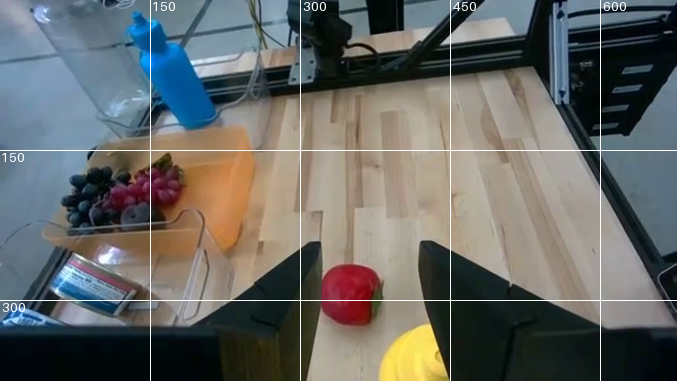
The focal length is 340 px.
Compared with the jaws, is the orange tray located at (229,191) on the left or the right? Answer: left
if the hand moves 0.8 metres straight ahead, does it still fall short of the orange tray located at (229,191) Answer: no
